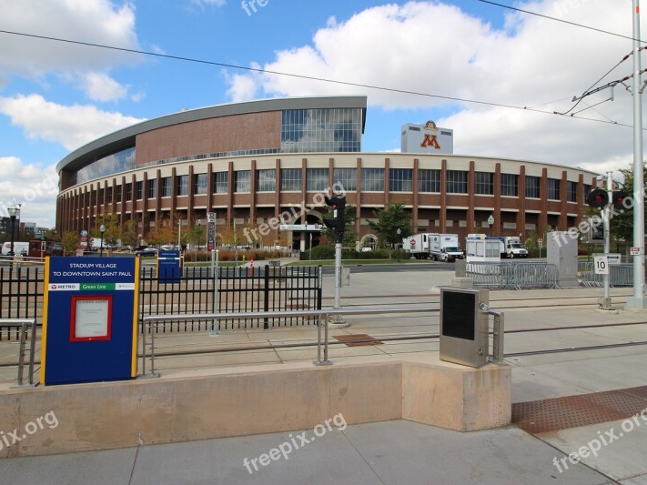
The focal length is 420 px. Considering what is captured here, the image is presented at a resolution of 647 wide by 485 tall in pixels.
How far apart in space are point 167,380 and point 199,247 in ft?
191

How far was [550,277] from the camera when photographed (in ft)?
65.9

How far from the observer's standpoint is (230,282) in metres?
16.6

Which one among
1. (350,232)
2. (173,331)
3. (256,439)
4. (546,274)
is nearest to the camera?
(256,439)

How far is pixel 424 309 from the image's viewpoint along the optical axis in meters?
5.43

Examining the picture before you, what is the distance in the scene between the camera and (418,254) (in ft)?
182

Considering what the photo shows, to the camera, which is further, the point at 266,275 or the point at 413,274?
the point at 413,274

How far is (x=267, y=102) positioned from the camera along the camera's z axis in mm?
68847

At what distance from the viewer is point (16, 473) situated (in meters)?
3.46

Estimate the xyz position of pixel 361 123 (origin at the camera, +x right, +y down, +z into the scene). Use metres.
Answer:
(6.26, -19.64, 68.86)

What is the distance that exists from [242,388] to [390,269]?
3051 cm

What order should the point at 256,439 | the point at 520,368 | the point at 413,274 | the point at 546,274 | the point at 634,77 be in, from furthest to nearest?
the point at 413,274, the point at 546,274, the point at 634,77, the point at 520,368, the point at 256,439

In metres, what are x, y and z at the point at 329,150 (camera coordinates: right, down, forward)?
(1.01, -15.06, 68.40)

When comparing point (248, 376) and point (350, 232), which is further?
point (350, 232)

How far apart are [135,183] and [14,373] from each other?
78600mm

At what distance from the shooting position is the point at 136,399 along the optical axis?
400 cm

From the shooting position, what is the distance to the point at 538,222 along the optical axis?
67899 mm

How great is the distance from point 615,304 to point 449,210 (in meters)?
51.7

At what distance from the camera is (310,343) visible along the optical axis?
25.6ft

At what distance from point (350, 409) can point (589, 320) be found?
959 cm

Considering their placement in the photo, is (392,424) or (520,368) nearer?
(392,424)

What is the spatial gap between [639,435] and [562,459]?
115 cm

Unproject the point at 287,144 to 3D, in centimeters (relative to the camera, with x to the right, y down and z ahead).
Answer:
(-601, -1618, 6859)
